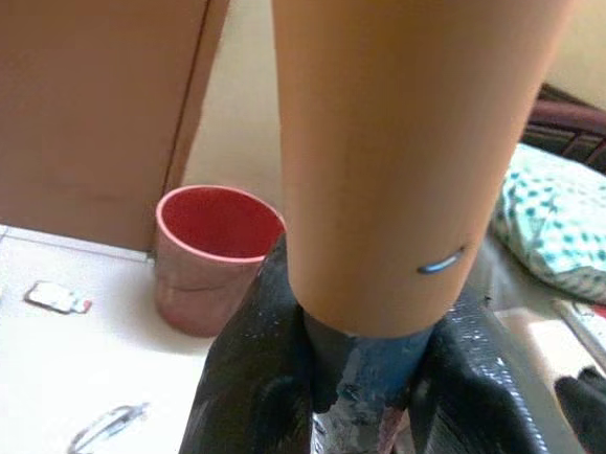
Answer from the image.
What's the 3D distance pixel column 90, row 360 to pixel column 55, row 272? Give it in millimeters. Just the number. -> 264
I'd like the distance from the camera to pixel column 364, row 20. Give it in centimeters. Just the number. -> 4.3
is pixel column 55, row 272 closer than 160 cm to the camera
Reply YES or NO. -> YES.
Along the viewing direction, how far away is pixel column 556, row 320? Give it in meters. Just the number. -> 0.593
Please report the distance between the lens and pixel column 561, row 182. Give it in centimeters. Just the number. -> 69.1
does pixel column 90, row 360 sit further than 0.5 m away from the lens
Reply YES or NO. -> YES.
